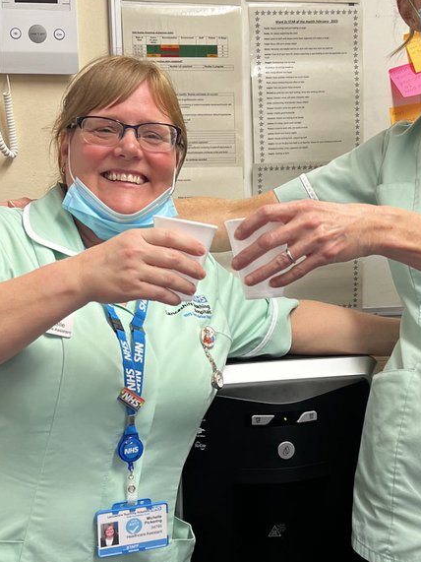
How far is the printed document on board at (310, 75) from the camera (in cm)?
185.3
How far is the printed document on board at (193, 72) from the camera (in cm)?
180.1
